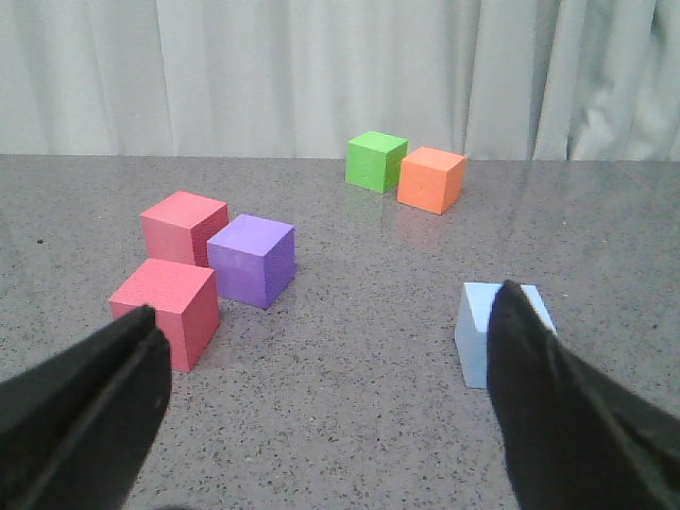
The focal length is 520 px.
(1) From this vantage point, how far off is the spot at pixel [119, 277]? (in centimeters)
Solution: 52.1cm
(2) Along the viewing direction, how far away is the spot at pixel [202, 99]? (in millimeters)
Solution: 744mm
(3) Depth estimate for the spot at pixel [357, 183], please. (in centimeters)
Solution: 71.7cm
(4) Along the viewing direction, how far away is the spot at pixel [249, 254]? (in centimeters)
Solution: 45.9cm
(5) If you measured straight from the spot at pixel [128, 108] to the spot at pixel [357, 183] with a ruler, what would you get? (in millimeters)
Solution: 345mm
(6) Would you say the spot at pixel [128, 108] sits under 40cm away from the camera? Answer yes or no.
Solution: no
